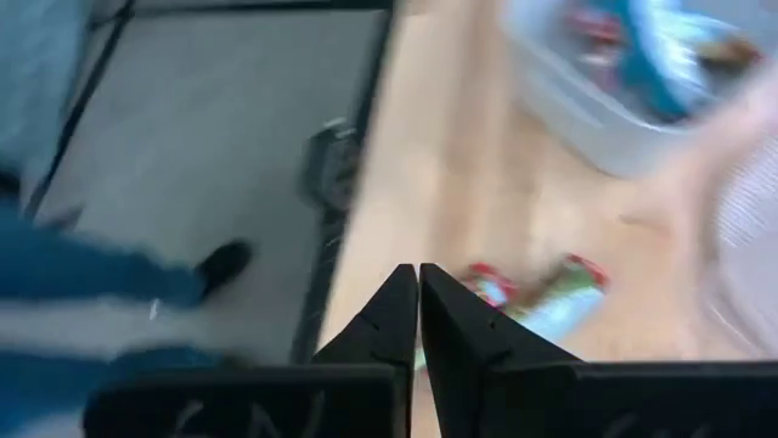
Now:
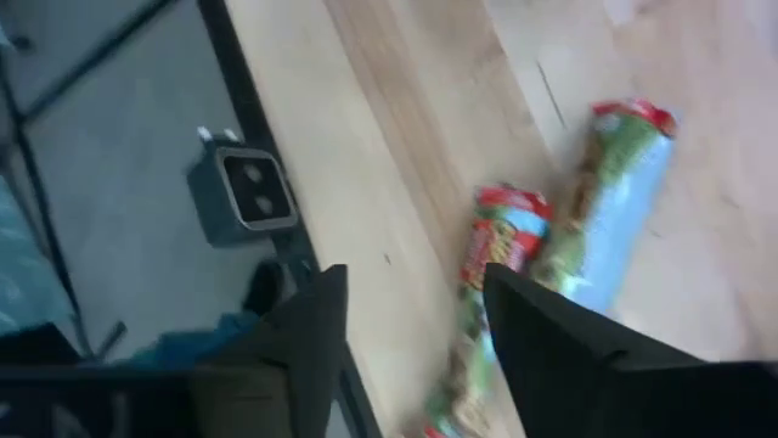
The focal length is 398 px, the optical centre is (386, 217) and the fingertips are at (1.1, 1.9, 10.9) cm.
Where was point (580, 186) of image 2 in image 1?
[537, 289]
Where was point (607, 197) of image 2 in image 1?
[549, 303]
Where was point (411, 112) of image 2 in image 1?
[461, 192]
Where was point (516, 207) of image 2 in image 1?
[493, 280]
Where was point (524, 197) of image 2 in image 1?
[501, 279]
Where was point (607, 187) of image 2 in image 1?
[552, 297]
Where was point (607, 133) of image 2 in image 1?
[567, 270]
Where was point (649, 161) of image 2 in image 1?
[583, 297]
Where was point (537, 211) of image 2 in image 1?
[505, 290]
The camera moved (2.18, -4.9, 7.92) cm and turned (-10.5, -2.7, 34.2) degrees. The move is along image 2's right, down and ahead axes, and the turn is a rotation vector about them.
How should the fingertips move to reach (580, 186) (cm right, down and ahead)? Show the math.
Same point in image 1: (537, 289)
Lens distortion: small
Without the rotation = (537, 289) rotated by (10.5, 2.7, -34.2) degrees = (552, 115)
Disparity in y = 115 − 186 = -71 px
Pixels from centre = 115 − 217 = -102 px
Depth = (focal length × move down − pixels from centre × move ahead) ÷ disparity = (398 × (-4.9) − (-102) × 7.92) ÷ (-71) = (-1950.2 − (-807.84)) ÷ (-71) = -1142.36 ÷ (-71) = 16.1 cm
Right of the camera = (x − centre x) × depth ÷ focal length = (580 − 386) × 16.1 ÷ 398 = 7.8 cm
Down from the camera = (y − centre y) × depth ÷ focal length = (186 − 217) × 16.1 ÷ 398 = -1.3 cm
Offset = (right, down, depth) − fingertips = (7.8, -1.3, 16.1) − (1.1, 1.9, 10.9) = (6.7, -3.2, 5.2) cm
Between the fingers? no
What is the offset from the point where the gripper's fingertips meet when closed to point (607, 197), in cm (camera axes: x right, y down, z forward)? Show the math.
Same point in image 1: (549, 303)
Lens distortion: small
Without the rotation = (549, 303) rotated by (10.5, 2.7, -34.2) degrees = (570, 121)
Disparity in y = 121 − 197 = -76 px
Pixels from centre = 121 − 217 = -96 px
Depth = (focal length × move down − pixels from centre × move ahead) ÷ disparity = (398 × (-4.9) − (-96) × 7.92) ÷ (-76) = (-1950.2 − (-760.32)) ÷ (-76) = -1189.88 ÷ (-76) = 15.7 cm
Right of the camera = (x − centre x) × depth ÷ focal length = (607 − 386) × 15.7 ÷ 398 = 8.7 cm
Down from the camera = (y − centre y) × depth ÷ focal length = (197 − 217) × 15.7 ÷ 398 = -0.8 cm
Offset = (right, down, depth) − fingertips = (8.7, -0.8, 15.7) − (1.1, 1.9, 10.9) = (7.6, -2.7, 4.8) cm
Between the fingers? no
